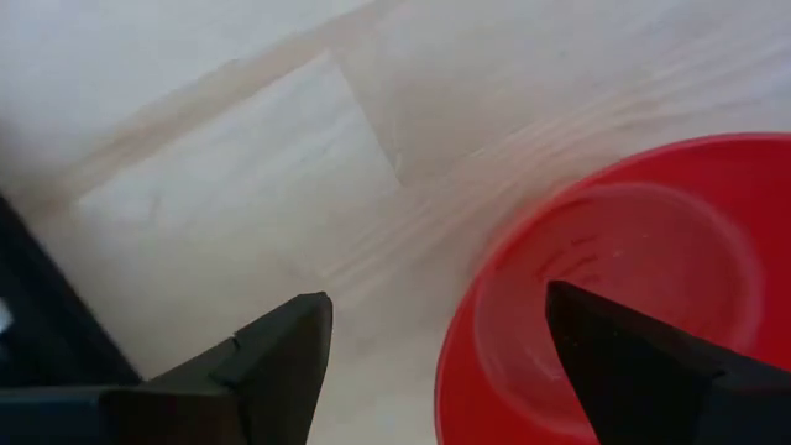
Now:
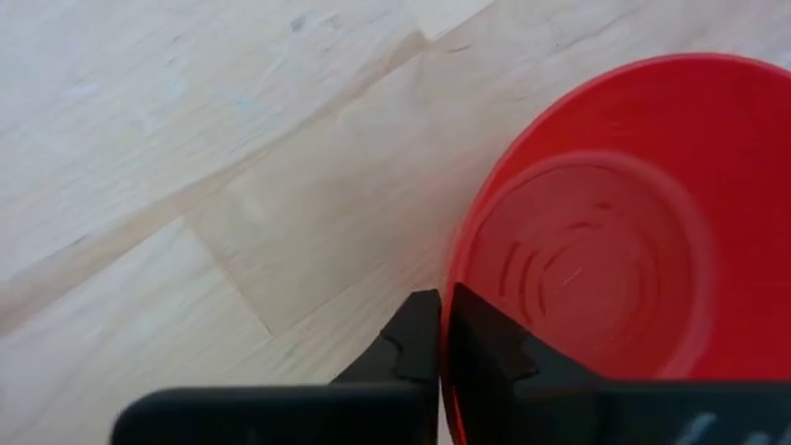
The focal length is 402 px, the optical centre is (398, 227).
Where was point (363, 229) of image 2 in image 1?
[509, 86]
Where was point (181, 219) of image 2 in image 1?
[328, 52]
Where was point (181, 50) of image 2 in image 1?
out of view
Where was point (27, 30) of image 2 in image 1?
out of view
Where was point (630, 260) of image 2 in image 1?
out of view
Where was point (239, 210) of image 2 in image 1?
[386, 50]
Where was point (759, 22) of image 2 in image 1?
out of view
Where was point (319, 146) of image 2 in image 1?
out of view
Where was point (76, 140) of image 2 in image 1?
out of view
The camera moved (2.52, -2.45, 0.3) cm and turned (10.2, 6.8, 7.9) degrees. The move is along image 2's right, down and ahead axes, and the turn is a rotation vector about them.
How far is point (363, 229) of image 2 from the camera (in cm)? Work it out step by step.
In image 1: (509, 86)
Lens distortion: small
Corrected for the turn = (509, 86) rotated by (-10.2, -6.8, -7.9) degrees = (441, 155)
Shift in x = 441 − 363 = 78 px
Pixels from centre = 441 − 398 = 43 px
Depth = (focal length × move right − pixels from centre × move ahead) / shift = (402 × 2.52 − 43 × 0.3) / 78 = (1013.04 − 12.9) / 78 = 1000.14 / 78 = 12.8 cm
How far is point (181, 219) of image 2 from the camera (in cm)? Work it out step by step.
In image 1: (328, 52)
Lens distortion: small
Corrected for the turn = (328, 52) rotated by (-10.2, -6.8, -7.9) degrees = (265, 142)
Shift in x = 265 − 181 = 84 px
Pixels from centre = 265 − 398 = -133 px
Depth = (focal length × move right − pixels from centre × move ahead) / shift = (402 × 2.52 − (-133) × 0.3) / 84 = (1013.04 − (-39.9)) / 84 = 1052.94 / 84 = 12.5 cm
